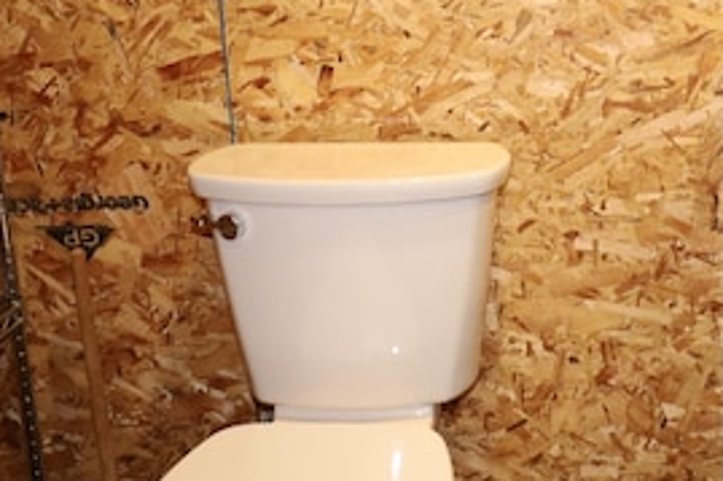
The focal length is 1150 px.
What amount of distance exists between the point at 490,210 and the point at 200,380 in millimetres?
676

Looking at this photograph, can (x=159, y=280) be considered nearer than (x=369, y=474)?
No

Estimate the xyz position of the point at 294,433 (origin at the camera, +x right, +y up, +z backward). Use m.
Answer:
(-0.09, -0.28, -1.76)

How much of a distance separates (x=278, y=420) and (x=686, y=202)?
749 mm

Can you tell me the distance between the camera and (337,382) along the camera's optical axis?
1831mm

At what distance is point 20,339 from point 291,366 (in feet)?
2.01

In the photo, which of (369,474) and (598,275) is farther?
(598,275)

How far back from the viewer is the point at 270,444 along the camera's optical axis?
174 cm

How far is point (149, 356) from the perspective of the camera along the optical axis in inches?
84.7

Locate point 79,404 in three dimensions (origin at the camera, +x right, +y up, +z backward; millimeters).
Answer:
(-499, -292, -2217)

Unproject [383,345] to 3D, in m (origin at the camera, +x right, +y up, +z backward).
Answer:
(0.04, -0.16, -1.79)

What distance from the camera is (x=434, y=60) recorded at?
190 centimetres

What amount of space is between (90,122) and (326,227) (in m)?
0.55

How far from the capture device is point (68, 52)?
2.04 m

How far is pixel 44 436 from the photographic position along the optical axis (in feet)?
7.39

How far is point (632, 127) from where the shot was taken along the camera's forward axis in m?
1.85

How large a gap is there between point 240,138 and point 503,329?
56 centimetres

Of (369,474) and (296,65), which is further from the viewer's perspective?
(296,65)

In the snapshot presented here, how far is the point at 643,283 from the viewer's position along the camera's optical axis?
75.7 inches

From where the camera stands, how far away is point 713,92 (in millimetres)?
1811

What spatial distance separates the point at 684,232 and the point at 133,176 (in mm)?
950
